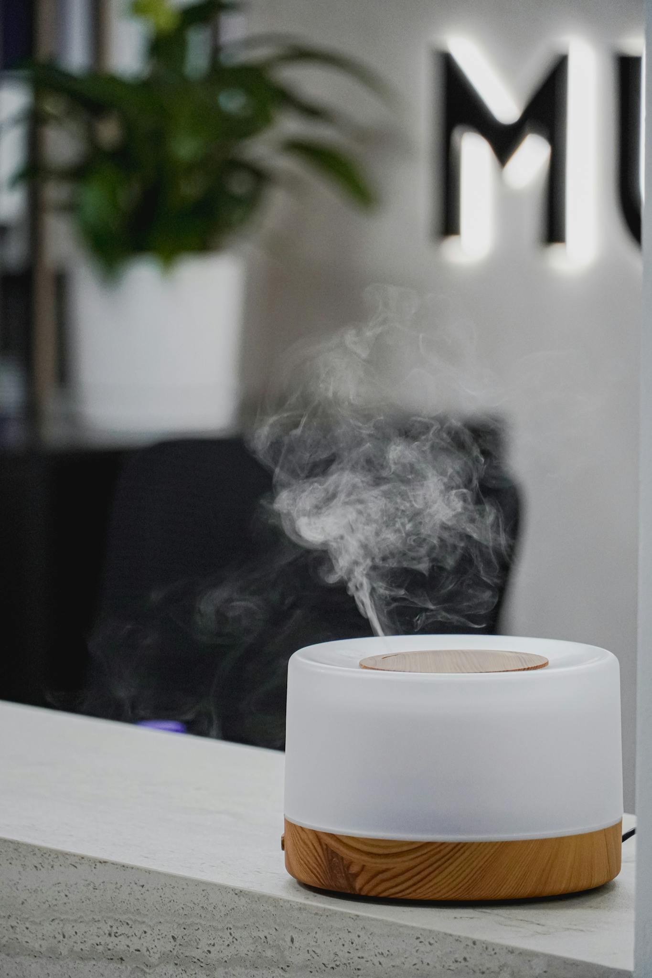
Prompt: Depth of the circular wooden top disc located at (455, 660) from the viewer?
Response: 85.3 cm

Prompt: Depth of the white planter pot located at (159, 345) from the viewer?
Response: 214.8 cm

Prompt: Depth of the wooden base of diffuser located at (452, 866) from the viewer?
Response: 81.3 cm

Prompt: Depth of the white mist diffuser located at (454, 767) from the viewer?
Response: 80.9 cm

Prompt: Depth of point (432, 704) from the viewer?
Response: 81.0 cm

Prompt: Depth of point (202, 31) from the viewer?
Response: 226.6 cm

